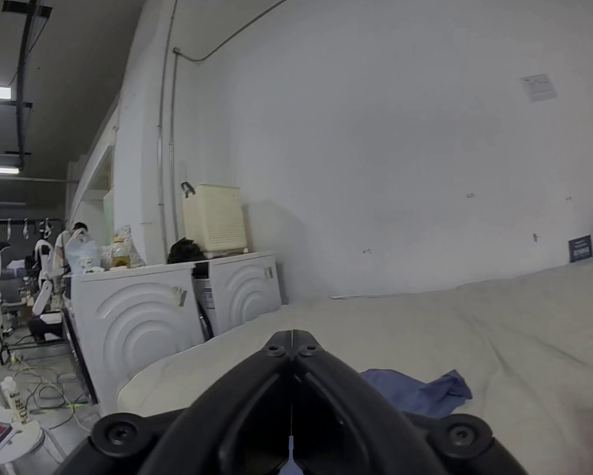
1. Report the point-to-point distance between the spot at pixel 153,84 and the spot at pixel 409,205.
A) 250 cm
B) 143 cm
A
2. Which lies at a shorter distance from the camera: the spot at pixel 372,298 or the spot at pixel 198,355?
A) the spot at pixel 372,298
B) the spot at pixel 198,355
B
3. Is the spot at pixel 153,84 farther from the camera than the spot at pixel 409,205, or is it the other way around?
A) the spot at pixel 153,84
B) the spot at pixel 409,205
A
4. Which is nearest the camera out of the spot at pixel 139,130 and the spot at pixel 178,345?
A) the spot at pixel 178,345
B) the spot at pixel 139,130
A
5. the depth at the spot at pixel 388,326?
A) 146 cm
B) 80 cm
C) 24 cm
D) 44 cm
B
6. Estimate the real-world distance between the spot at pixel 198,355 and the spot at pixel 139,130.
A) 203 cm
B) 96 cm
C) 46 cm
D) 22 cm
A
